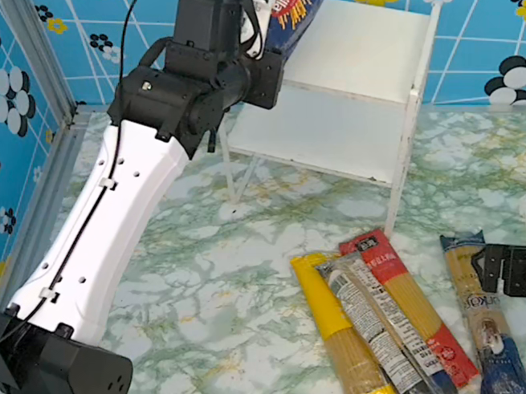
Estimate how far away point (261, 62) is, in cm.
66.7
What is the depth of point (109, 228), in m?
0.472
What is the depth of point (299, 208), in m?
1.073
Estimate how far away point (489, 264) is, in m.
0.793
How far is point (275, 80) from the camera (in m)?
0.669
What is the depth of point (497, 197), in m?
1.092
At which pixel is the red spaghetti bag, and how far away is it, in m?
(371, 248), 0.984 m
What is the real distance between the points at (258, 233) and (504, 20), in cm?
60.5
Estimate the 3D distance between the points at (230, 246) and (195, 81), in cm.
52.1
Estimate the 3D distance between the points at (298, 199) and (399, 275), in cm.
24.1
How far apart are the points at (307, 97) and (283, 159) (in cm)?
16.4
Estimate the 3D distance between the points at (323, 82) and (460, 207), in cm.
42.2
